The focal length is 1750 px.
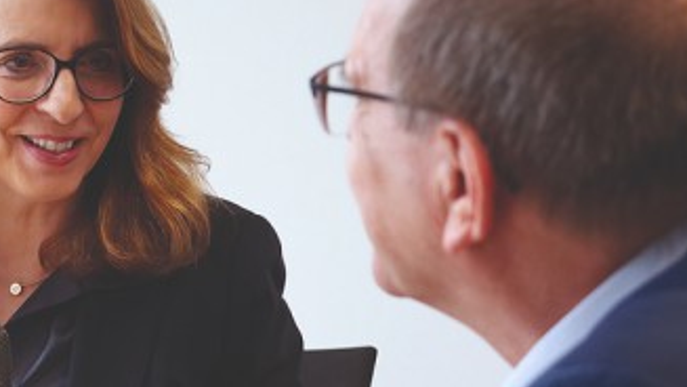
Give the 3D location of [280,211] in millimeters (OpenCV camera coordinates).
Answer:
(-132, 37, 3662)

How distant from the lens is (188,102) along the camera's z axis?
12.2 feet

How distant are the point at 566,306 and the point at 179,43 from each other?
257cm

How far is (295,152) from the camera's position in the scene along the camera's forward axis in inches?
144

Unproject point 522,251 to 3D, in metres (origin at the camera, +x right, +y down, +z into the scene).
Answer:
(0.12, 0.04, 1.22)

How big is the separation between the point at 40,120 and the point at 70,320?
0.85 feet

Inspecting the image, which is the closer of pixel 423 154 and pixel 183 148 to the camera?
pixel 423 154

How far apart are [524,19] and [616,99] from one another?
0.08 metres

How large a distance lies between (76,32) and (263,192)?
1.52 meters

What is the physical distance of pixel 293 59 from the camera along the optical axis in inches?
144

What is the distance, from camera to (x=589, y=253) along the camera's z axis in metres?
1.21

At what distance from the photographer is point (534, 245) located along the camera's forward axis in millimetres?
1212

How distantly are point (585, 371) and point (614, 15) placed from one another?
241 mm

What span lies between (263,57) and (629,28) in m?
2.57

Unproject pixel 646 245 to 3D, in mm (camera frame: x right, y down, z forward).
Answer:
(205, 35, 1208)

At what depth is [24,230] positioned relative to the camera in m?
2.29

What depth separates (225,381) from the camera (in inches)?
87.9

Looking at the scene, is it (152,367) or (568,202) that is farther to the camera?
(152,367)

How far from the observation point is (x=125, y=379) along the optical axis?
218 cm

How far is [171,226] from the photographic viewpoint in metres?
2.23
